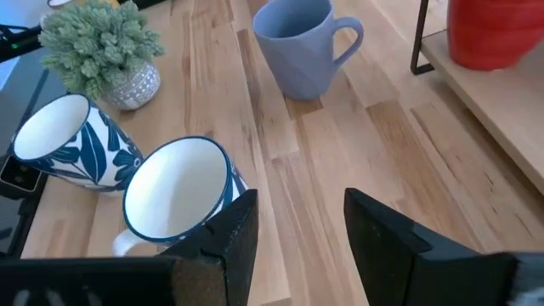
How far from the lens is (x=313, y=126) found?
0.330 m

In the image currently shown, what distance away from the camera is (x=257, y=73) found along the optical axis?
0.407m

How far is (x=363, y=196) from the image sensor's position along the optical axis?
0.097m

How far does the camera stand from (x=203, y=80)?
429 mm

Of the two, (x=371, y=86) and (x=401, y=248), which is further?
(x=371, y=86)

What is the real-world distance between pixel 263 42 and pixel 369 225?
0.254 metres

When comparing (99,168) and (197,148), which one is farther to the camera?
(99,168)

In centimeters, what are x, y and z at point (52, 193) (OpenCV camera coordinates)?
(-30.9, 5.5, 37.5)

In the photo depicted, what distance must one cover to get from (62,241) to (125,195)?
206 millimetres

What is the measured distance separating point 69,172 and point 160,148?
129 mm

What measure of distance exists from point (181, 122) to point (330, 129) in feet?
0.686

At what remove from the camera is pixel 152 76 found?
16.19 inches

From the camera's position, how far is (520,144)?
0.214 m

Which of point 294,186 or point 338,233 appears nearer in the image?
point 338,233

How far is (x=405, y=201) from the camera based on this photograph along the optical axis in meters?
0.257

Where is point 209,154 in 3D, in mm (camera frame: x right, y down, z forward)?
(-53, 0, 215)

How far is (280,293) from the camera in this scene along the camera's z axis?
241 mm

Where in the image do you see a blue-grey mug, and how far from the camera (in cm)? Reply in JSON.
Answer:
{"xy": [302, 47], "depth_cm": 28.0}
